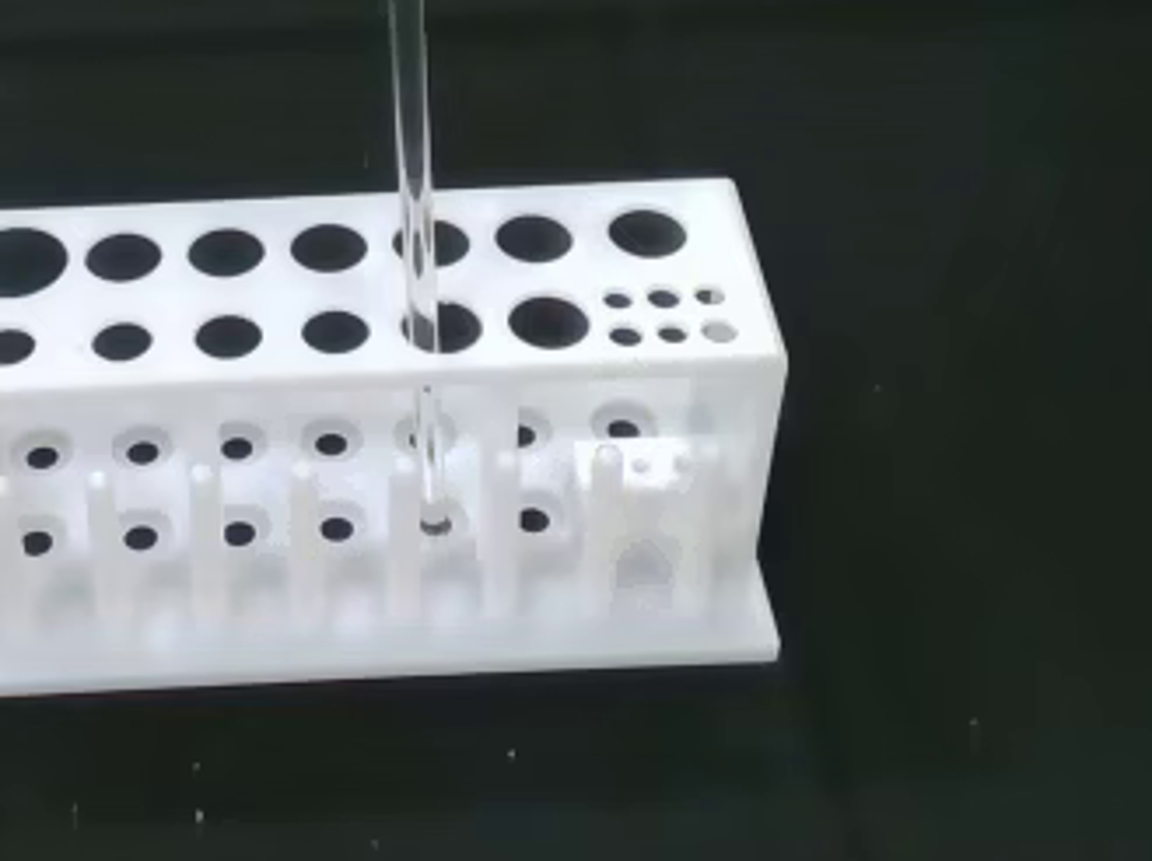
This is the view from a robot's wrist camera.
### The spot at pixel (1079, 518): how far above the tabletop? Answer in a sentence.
Relative to the tabletop, the height of the spot at pixel (1079, 518) is 0.0cm.

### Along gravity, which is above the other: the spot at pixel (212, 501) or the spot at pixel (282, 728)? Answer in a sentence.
Of the spot at pixel (212, 501) and the spot at pixel (282, 728), the spot at pixel (212, 501) is higher.

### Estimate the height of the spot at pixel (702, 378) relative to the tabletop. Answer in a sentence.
Measured up from the tabletop, the spot at pixel (702, 378) is at 8.2cm.

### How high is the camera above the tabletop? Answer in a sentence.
The lens's height over the tabletop is 50.1cm.

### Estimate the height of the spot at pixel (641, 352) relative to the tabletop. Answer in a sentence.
Relative to the tabletop, the height of the spot at pixel (641, 352) is 8.9cm.

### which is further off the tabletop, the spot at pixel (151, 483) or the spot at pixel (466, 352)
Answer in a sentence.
Of the spot at pixel (151, 483) and the spot at pixel (466, 352), the spot at pixel (466, 352) is higher.

